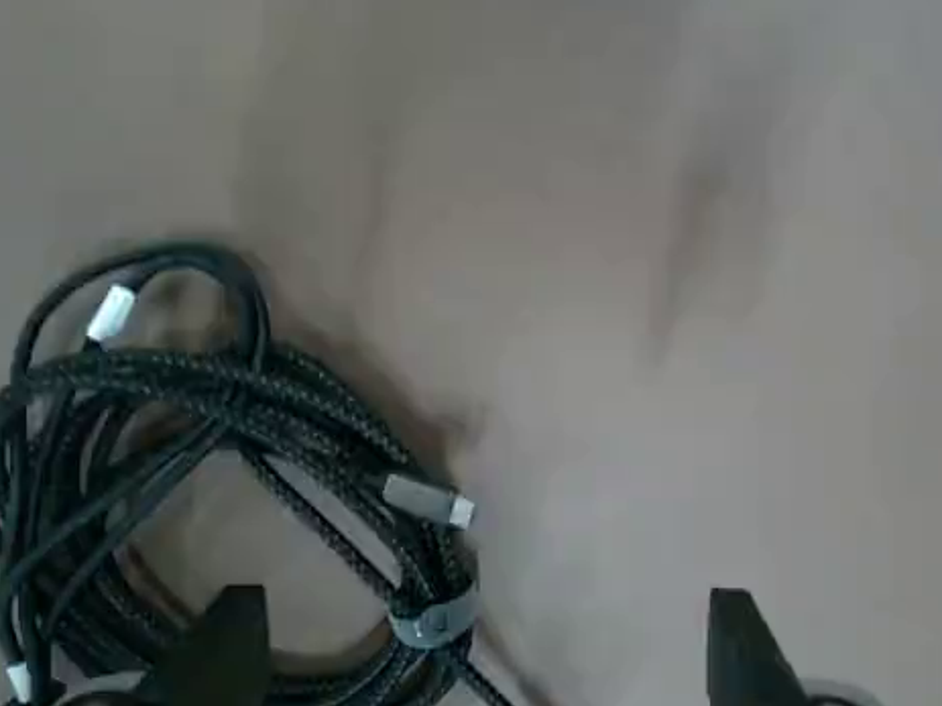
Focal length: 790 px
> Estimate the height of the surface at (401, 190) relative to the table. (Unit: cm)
0.0 cm
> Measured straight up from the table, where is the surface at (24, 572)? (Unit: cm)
2.1 cm
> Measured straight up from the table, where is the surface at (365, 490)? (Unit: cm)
1.5 cm
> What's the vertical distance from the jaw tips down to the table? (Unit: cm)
8.2 cm
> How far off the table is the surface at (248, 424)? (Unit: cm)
1.7 cm
